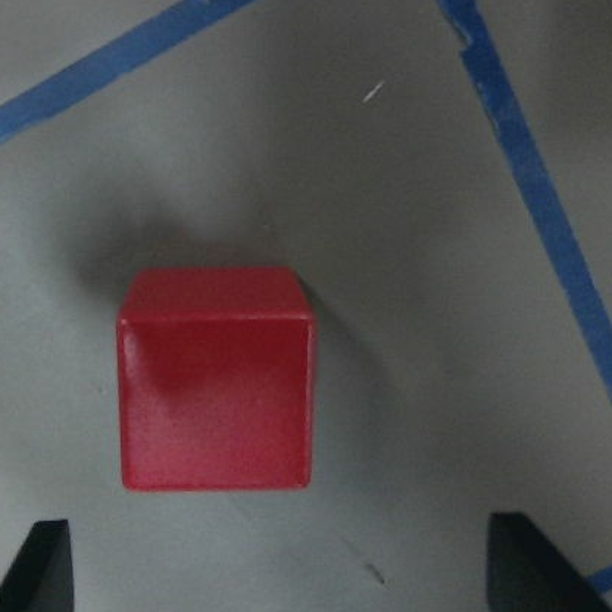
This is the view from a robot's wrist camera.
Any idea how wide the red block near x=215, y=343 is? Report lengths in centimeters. 4.7 cm
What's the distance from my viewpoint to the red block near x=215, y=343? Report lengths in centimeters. 16.5 cm
